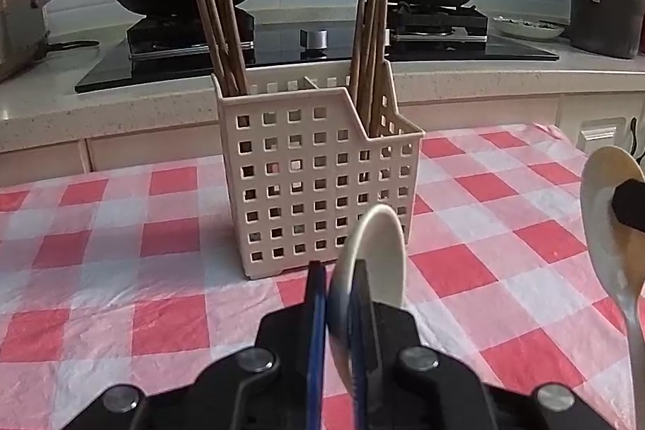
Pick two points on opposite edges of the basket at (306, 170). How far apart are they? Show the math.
Physical span ≈ 14.4 cm
Edges: (227, 177), (419, 146)
Apparent span = sqrt((419 - 227)^2 + (177 - 146)^2) = 194 px
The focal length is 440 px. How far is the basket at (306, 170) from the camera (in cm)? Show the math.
Depth = focal length * physical span / apparent span = 440 * 14.4 / 194 = 32.7 cm
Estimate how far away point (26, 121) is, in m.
0.425
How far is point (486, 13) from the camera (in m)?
1.227
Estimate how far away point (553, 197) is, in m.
0.453
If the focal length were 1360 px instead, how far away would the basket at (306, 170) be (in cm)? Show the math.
Depth = focal length * physical span / apparent span = 1360 * 14.4 / 194 = 100.9 cm
